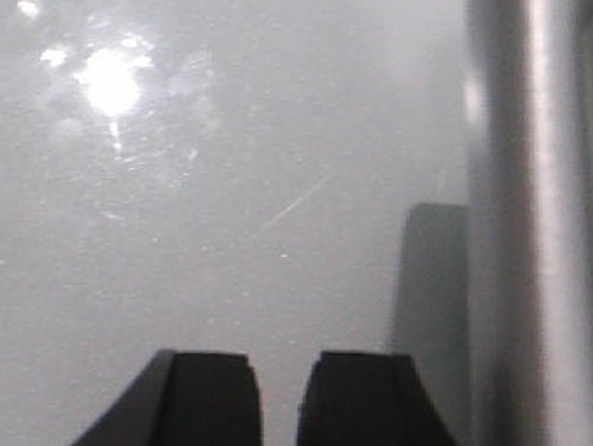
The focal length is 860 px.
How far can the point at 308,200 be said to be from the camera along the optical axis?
12.53 inches

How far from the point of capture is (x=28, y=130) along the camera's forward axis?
1.008 feet

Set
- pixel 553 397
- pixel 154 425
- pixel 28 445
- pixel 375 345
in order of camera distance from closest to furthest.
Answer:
1. pixel 154 425
2. pixel 553 397
3. pixel 28 445
4. pixel 375 345

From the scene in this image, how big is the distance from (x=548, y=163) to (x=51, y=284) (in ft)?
0.607

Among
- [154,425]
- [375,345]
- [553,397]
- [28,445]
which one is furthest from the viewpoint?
[375,345]

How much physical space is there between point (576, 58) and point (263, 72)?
172 millimetres

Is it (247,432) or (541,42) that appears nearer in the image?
(247,432)

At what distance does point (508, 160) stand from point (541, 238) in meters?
0.017

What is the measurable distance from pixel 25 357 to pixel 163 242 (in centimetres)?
6.0

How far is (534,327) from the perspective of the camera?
0.158m

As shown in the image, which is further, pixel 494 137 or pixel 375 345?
pixel 375 345

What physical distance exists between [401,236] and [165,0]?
12.9 centimetres

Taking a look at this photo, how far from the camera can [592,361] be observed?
15.6 cm

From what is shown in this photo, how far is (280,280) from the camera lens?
1.007 ft

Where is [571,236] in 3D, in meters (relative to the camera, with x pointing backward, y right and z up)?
(-0.163, 0.052, -0.003)

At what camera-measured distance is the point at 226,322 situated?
299 millimetres

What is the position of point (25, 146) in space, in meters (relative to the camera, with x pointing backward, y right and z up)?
(-0.305, -0.097, 0.027)

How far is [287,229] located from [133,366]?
0.073 metres

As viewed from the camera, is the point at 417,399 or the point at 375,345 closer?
the point at 417,399

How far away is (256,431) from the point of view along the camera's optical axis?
99 millimetres

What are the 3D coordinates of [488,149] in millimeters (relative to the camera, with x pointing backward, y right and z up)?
(-175, 39, 15)

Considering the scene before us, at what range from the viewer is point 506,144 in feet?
0.560

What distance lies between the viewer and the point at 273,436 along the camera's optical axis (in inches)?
11.46
